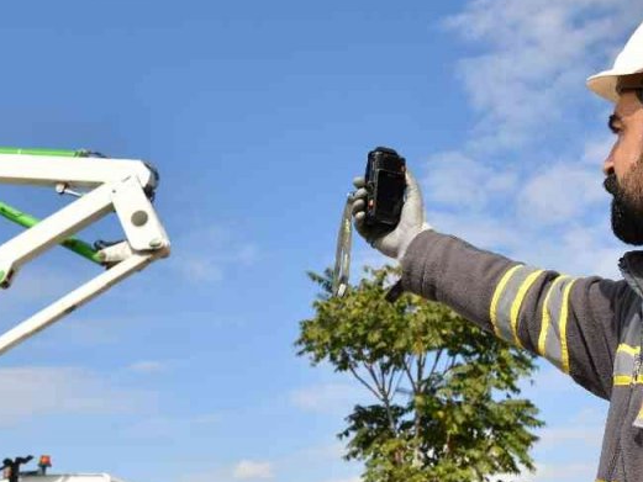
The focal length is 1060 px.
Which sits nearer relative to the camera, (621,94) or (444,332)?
(621,94)

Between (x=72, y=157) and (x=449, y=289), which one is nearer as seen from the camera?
(x=449, y=289)

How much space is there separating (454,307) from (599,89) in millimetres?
693

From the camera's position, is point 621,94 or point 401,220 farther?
point 401,220

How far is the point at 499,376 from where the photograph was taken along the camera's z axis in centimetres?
1420

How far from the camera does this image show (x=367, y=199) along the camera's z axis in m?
2.93

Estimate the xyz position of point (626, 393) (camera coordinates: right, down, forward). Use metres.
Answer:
(0.59, 0.30, 2.04)

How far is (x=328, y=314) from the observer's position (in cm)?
1506

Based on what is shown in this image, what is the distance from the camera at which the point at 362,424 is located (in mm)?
14815

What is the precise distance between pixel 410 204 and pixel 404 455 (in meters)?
11.8

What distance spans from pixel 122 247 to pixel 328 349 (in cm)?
485

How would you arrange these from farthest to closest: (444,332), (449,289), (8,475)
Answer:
(444,332) > (8,475) > (449,289)

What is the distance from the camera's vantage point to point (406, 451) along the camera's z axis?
14.3 meters

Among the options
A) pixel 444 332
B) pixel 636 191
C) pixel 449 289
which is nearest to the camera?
pixel 636 191

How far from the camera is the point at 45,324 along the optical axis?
10.8 metres

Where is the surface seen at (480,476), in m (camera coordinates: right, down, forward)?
(2.12, 3.14, 13.97)

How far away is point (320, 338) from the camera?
1500 centimetres

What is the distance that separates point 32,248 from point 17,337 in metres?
0.92

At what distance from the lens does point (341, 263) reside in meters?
3.10

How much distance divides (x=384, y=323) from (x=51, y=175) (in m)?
5.24

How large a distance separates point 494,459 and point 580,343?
11972mm

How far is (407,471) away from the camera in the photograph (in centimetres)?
1380

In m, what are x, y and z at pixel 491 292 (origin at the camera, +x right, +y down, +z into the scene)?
(0.43, 0.13, 2.64)
